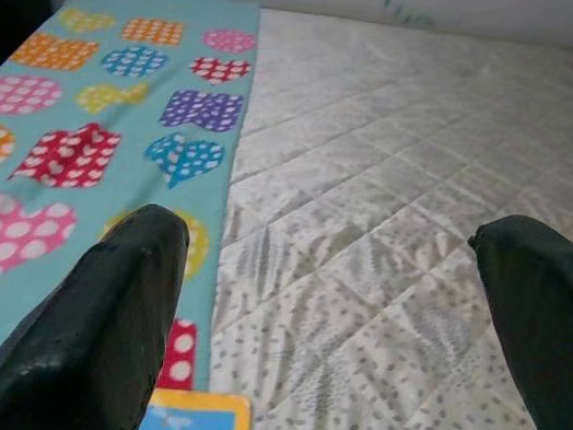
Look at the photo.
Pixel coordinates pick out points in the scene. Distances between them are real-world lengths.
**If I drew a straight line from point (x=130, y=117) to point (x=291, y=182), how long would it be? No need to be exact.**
30 centimeters

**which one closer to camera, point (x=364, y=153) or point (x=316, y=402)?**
point (x=316, y=402)

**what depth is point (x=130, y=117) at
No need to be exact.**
74 centimeters

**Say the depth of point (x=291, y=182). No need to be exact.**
67 centimeters

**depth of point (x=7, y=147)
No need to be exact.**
65 centimeters

